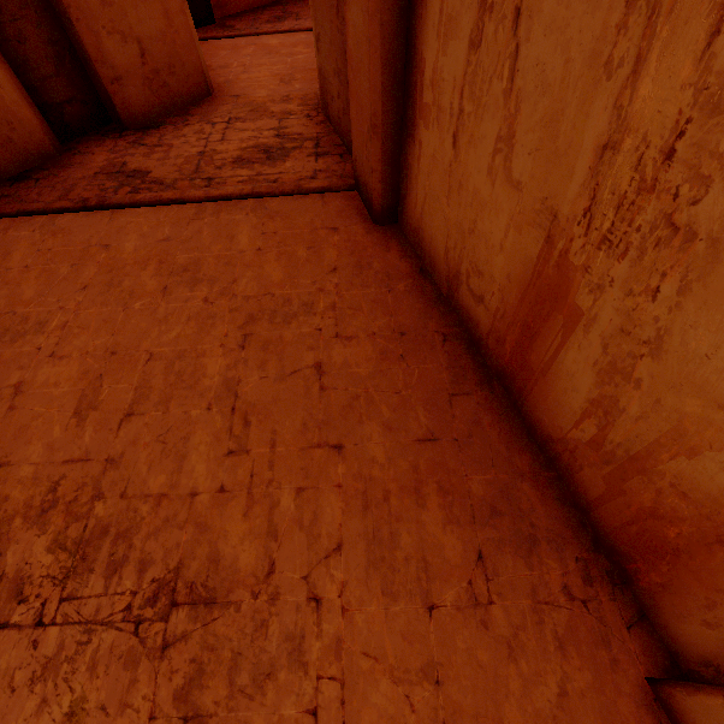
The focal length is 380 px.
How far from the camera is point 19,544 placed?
111 inches

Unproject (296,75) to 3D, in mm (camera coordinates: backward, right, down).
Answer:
(-7818, -1336, -5788)

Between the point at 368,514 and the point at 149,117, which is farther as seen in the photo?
the point at 149,117

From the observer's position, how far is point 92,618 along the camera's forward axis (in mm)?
2518

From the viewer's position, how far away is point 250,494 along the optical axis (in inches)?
117

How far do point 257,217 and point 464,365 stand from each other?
3.37 meters

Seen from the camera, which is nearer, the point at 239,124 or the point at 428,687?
the point at 428,687

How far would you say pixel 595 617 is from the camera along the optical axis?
2443 mm

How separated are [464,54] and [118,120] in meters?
6.84

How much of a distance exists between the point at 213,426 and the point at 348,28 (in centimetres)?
411

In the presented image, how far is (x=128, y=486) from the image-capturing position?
304cm

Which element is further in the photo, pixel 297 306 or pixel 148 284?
pixel 148 284

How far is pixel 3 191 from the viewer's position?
5751 mm

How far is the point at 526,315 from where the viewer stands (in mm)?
2804

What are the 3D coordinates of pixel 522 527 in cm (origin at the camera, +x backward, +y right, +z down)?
(-276, 114, 118)

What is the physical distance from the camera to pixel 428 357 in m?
3.65

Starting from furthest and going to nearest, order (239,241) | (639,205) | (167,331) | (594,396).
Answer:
(239,241), (167,331), (594,396), (639,205)

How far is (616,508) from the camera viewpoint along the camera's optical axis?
244cm

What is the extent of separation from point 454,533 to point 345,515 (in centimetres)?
79

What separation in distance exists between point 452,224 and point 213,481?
118 inches

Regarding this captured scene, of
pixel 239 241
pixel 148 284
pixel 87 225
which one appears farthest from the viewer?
pixel 87 225

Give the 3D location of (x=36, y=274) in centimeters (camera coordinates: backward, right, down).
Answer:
(-459, -396, -106)

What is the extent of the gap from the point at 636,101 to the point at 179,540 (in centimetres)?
364
